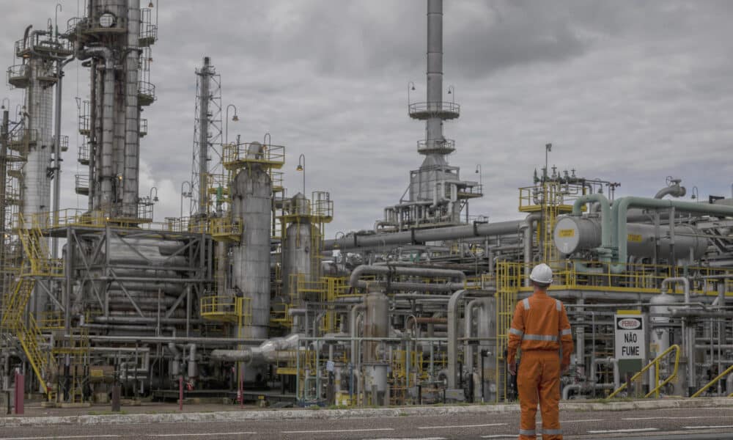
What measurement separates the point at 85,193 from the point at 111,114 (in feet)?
31.6

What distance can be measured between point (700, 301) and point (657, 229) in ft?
10.0

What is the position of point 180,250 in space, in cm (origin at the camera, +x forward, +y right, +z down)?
(4222, -726, 119)

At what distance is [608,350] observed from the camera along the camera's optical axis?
3136 cm

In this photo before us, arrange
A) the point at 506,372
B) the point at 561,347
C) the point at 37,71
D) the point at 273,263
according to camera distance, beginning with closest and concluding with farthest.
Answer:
the point at 561,347, the point at 506,372, the point at 273,263, the point at 37,71

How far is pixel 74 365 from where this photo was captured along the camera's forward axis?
34250 millimetres

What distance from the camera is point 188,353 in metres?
40.0

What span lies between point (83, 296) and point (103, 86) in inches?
460

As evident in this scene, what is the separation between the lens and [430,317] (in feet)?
133

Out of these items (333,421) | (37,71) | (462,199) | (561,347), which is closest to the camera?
(561,347)

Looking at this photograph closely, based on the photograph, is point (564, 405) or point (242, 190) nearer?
point (564, 405)

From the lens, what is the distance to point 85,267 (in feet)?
133

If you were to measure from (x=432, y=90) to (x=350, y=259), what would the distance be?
59.8ft

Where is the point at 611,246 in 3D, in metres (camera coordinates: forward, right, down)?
(30.25, 6.86, 0.75)

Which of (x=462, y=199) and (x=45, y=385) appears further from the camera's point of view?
(x=462, y=199)

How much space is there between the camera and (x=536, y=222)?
33.9 meters

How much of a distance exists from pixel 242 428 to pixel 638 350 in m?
11.3

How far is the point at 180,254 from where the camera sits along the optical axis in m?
42.6

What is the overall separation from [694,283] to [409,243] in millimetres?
23109

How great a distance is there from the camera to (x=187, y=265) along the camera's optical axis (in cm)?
4247

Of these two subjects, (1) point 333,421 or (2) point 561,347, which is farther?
(1) point 333,421

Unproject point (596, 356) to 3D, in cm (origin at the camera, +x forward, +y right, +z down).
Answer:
(3169, 674, 399)

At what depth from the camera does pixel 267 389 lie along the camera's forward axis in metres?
39.3
